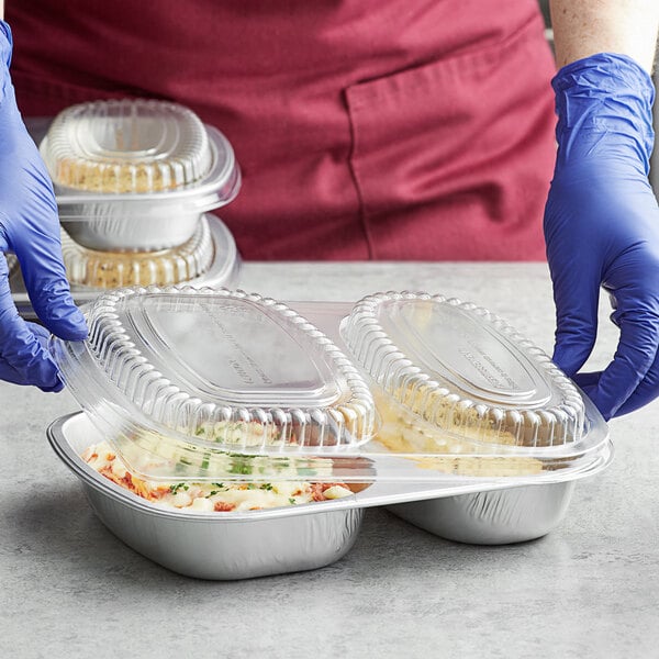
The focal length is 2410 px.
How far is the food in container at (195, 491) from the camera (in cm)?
117.0
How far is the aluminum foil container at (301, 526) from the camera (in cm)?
116.2
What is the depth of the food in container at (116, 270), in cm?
147.5
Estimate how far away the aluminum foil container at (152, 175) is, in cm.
146.4
